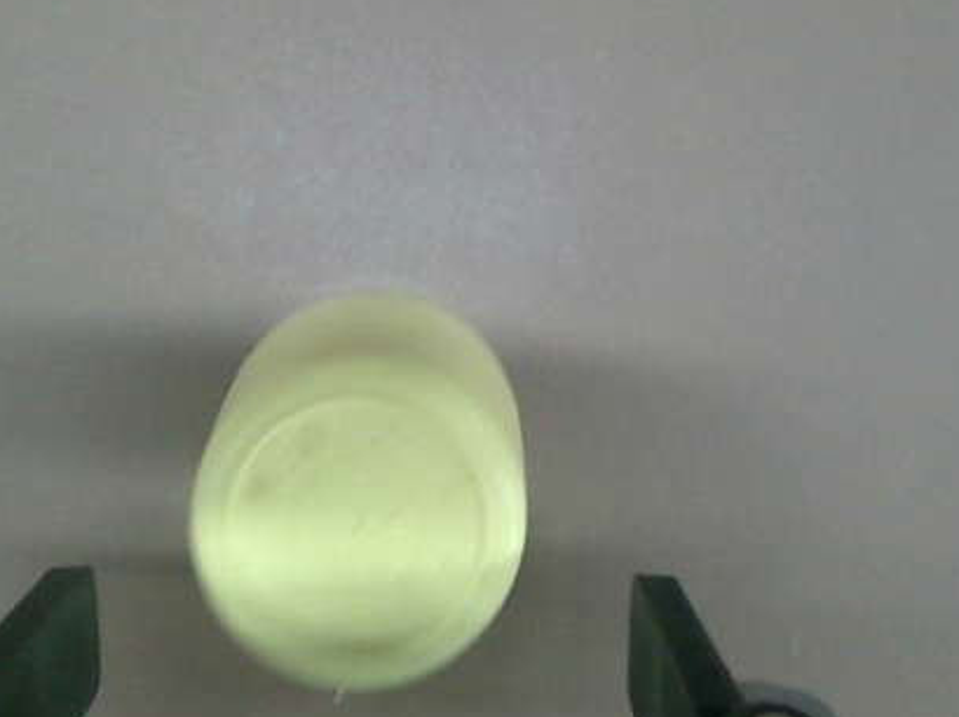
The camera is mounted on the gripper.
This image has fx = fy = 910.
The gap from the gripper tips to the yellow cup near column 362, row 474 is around 28 millimetres.
